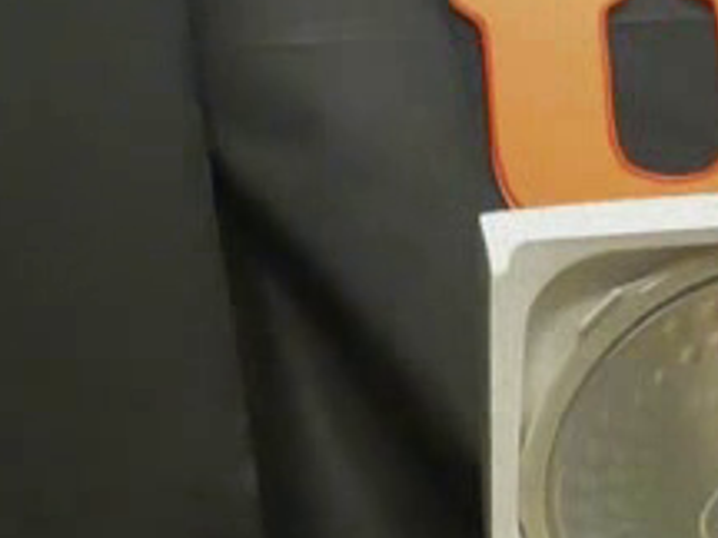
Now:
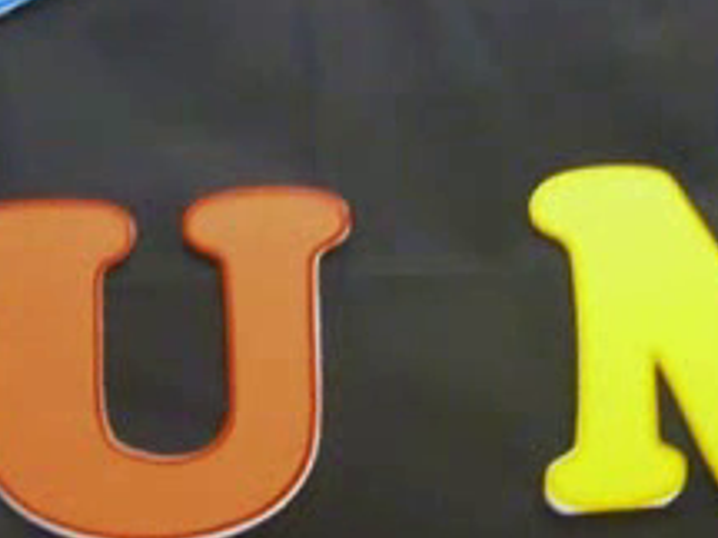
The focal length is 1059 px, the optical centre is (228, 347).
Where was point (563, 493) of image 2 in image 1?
out of view
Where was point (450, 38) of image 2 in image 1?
out of view
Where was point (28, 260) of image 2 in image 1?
[534, 3]
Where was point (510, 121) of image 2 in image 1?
out of view
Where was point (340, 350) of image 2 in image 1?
out of view
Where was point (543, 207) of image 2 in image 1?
out of view
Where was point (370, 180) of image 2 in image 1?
out of view
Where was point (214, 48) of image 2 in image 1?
out of view
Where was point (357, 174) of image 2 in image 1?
out of view
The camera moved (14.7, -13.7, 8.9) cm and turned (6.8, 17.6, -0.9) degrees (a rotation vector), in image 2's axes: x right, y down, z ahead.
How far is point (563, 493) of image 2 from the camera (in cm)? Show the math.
Same point in image 1: out of view, so can't triangulate
Estimated depth ≈ 72.3 cm
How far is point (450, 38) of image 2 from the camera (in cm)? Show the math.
Same point in image 1: out of view, so can't triangulate
Estimated depth ≈ 74.4 cm
